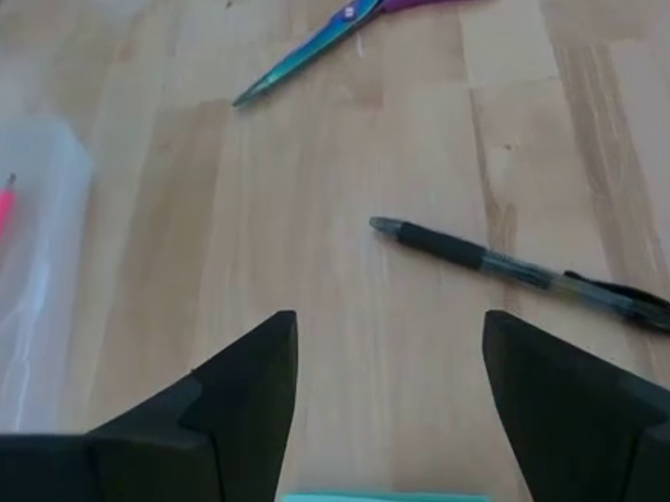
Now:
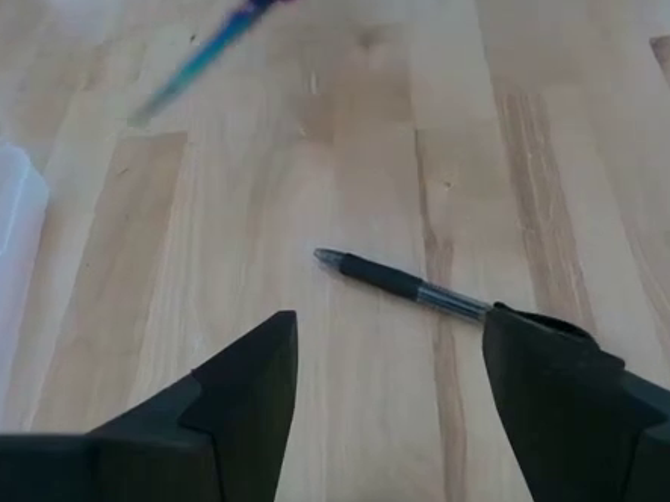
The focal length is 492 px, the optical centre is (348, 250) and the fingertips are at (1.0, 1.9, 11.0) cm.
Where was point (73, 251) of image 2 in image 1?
[119, 227]
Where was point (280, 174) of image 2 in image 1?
[329, 142]
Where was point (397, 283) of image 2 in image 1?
[458, 252]
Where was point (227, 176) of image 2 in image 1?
[273, 145]
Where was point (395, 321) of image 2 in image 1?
[457, 292]
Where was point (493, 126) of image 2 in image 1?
[555, 84]
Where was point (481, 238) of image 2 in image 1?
[547, 202]
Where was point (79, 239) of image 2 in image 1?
[125, 215]
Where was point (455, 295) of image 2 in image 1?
[522, 264]
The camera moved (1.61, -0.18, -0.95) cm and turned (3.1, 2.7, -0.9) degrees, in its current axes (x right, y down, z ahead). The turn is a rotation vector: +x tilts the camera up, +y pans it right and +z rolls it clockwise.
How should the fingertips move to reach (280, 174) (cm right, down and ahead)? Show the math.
Same point in image 1: (329, 142)
Lens distortion: small
With the camera's turn undone = (329, 142) rotated by (-3.1, -2.7, 0.9) degrees = (308, 169)
Disparity in x = 308 - 280 = 28 px
Pixels from centre = 308 - 348 = -40 px
Depth = (focal length × move right - pixels from centre × move ahead) / disparity = (492 × 1.61 - (-40) × (-0.95)) / 28 = (792.12 - 38) / 28 = 754.12 / 28 = 26.9 cm
Right of the camera = (x - centre x) × depth / focal length = (280 - 348) × 26.9 / 492 = -3.7 cm
Down from the camera = (y - centre y) × depth / focal length = (174 - 250) × 26.9 / 492 = -4.2 cm
From the fingertips = (right, down, depth) - fingertips = (-3.7, -4.2, 26.9) - (1.0, 1.9, 11.0) = (-4.7, -6.1, 15.9) cm
Between the fingers? no
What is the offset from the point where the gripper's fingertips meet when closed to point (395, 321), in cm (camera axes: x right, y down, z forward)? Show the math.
Same point in image 1: (457, 292)
Lens distortion: small
With the camera's turn undone = (457, 292) rotated by (-3.1, -2.7, 0.9) degrees = (433, 320)
Disparity in x = 433 - 395 = 38 px
Pixels from centre = 433 - 348 = 85 px
Depth = (focal length × move right - pixels from centre × move ahead) / disparity = (492 × 1.61 - 85 × (-0.95)) / 38 = (792.12 - (-80.75)) / 38 = 872.87 / 38 = 23.0 cm
Right of the camera = (x - centre x) × depth / focal length = (395 - 348) × 23.0 / 492 = 2.2 cm
Down from the camera = (y - centre y) × depth / focal length = (321 - 250) × 23.0 / 492 = 3.3 cm
From the fingertips = (right, down, depth) - fingertips = (2.2, 3.3, 23.0) - (1.0, 1.9, 11.0) = (1.2, 1.4, 12.0) cm
Between the fingers? no
